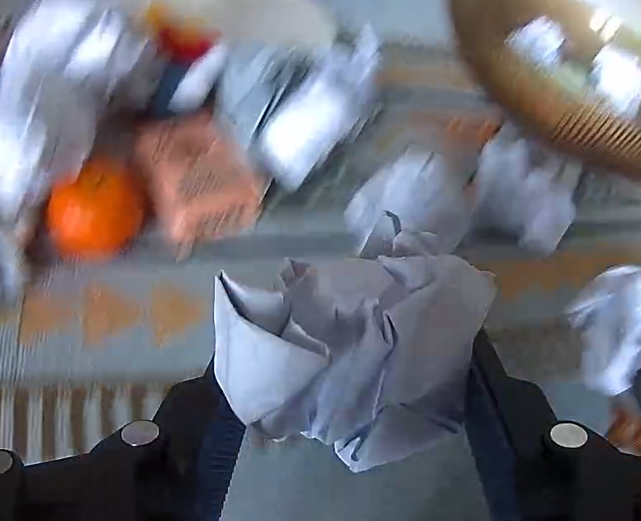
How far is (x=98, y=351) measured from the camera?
0.171 m

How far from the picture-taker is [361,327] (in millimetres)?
100

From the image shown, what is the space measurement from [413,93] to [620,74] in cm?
19.7

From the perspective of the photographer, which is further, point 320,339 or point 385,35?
point 385,35

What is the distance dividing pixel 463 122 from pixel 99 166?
247 millimetres

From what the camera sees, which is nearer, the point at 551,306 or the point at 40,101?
the point at 40,101

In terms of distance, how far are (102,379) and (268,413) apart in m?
0.098

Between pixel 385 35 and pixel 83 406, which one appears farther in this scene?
pixel 385 35

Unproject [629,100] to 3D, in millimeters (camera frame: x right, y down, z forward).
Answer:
(269, -134, 366)

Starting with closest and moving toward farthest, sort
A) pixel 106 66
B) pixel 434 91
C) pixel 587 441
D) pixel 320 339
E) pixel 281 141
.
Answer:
pixel 587 441 < pixel 320 339 < pixel 106 66 < pixel 281 141 < pixel 434 91

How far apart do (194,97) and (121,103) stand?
4.1 cm

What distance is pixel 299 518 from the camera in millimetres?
152

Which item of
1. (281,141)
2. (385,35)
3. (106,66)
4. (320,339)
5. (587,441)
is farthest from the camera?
(385,35)

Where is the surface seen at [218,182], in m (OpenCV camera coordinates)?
(-0.044, -0.033, 0.212)

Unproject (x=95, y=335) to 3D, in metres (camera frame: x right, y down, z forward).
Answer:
(-0.083, 0.029, 0.174)

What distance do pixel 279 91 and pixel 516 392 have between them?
0.170 meters

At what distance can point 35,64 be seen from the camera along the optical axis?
0.172m

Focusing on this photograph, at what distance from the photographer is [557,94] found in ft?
0.856

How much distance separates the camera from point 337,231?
0.238m

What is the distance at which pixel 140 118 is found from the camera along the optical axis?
247mm

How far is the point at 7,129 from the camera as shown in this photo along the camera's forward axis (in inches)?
5.72

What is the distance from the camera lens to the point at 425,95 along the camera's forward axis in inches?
13.55

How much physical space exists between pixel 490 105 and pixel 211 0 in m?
0.225
